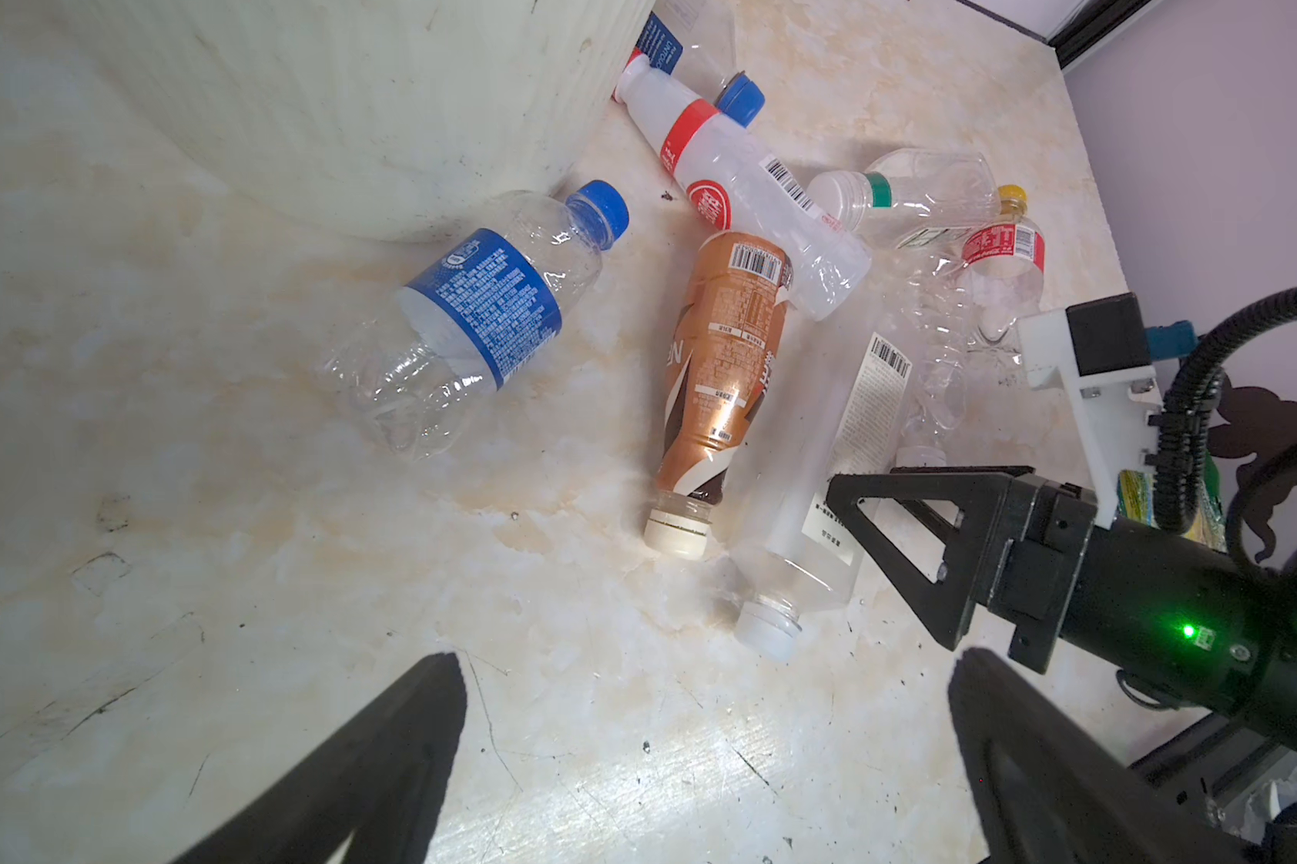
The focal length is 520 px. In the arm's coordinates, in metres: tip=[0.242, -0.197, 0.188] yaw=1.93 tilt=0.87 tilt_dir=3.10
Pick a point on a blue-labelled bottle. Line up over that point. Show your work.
Blue-labelled bottle: at (471, 317)
Where the gripper would land: (540, 616)
Error right in the image ≈ -0.047 m
Error up in the image ≈ 0.111 m
Image right, in the arm's axes = (cos(yaw), sin(yaw)) = (cos(1.93), sin(1.93)) = (-0.352, 0.936)
Image up, in the arm's axes = (-sin(yaw), cos(yaw)) = (-0.936, -0.352)
Move = error right · image right + error up · image up = -0.047 · (-0.352, 0.936) + 0.111 · (-0.936, -0.352) = (-0.087, -0.083) m
Target = tip + move = (0.242, -0.197) + (-0.087, -0.083) = (0.155, -0.280) m
Length of the move = √((-0.087)² + (-0.083)²) = 0.120 m
Already lined up (within 0.02 m)? 0.120 ≥ 0.02, so no
